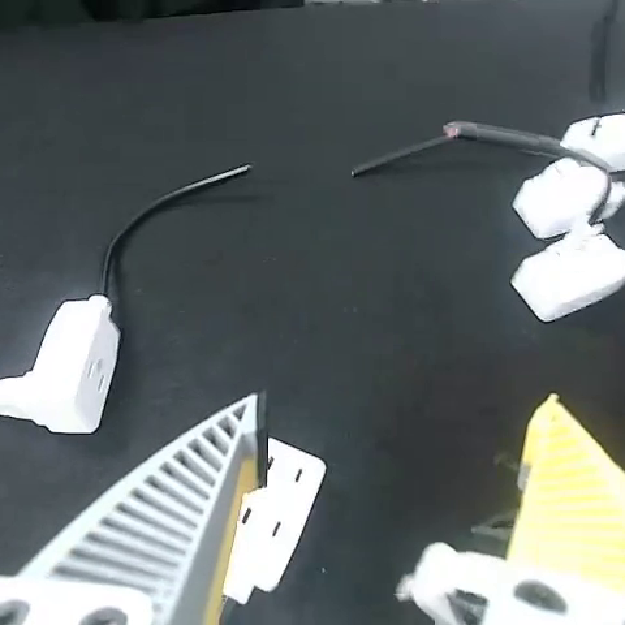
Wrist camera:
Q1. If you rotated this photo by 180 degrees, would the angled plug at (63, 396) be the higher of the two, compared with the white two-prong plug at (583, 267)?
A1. Yes

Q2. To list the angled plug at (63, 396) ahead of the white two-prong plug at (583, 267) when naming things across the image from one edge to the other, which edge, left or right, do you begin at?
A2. Left

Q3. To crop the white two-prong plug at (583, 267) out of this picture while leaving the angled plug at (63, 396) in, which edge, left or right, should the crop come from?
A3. Right

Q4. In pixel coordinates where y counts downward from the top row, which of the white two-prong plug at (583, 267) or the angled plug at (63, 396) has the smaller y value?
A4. The white two-prong plug

